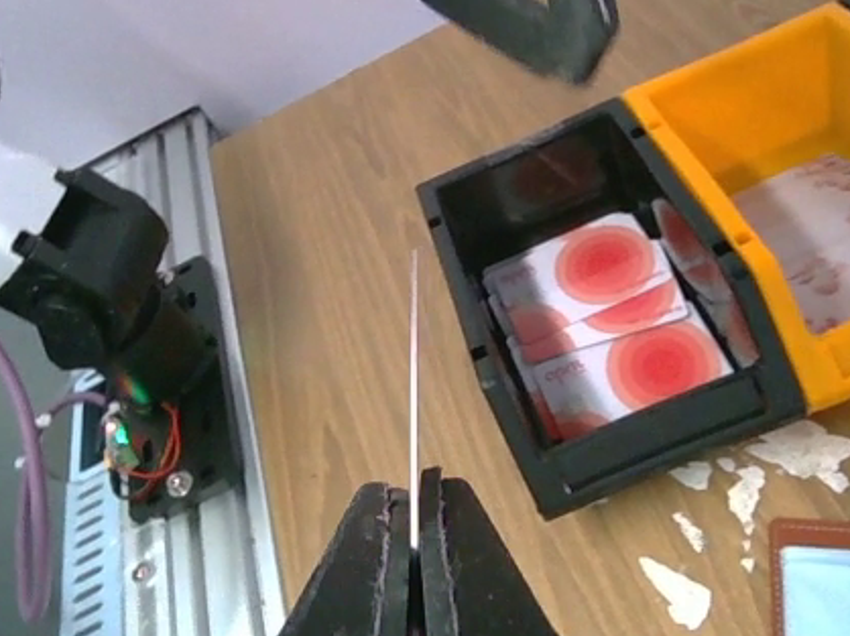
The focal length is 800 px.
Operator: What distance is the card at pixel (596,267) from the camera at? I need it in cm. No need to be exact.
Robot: 43 cm
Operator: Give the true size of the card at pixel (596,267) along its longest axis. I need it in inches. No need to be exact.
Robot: 3 in
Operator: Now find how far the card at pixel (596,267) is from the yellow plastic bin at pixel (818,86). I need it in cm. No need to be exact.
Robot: 15 cm
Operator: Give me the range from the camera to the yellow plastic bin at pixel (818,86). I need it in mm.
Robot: 424 mm
